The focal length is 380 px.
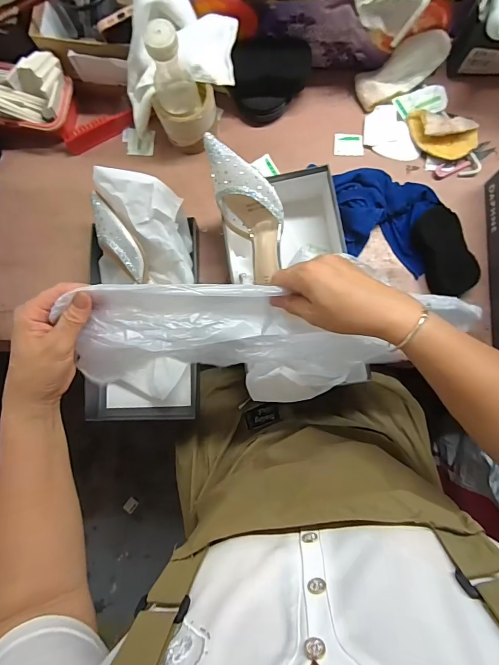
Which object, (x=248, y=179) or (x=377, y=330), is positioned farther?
(x=248, y=179)

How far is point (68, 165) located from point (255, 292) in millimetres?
487

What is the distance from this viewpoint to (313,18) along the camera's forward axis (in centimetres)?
52.5

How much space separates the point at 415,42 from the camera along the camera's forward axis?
1.768 ft

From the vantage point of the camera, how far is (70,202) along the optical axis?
643 millimetres

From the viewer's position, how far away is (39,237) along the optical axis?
2.096 feet

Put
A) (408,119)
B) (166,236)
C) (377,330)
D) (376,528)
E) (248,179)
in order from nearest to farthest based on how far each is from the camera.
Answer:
(376,528) < (377,330) < (248,179) < (166,236) < (408,119)

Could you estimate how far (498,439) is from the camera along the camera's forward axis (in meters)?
0.319

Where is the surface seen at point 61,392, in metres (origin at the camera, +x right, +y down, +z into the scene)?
(-0.186, 0.059, 0.370)

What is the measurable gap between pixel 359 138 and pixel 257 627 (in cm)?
63.6

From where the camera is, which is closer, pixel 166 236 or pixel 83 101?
pixel 166 236

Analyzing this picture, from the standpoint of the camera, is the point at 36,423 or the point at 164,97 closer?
the point at 36,423

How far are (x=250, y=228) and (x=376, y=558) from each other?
1.358 feet

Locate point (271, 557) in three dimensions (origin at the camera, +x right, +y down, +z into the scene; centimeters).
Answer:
(1.6, 16.7, 27.8)

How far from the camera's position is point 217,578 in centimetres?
27.3

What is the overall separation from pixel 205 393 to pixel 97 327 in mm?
270

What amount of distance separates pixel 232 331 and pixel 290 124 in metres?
0.419

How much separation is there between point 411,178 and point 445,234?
0.375 ft

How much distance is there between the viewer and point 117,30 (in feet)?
1.668

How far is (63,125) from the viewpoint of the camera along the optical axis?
0.615 m

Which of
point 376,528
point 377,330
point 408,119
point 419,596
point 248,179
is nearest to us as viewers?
point 419,596

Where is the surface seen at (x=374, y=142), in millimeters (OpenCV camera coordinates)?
(199, -302, 598)

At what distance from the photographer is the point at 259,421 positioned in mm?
572
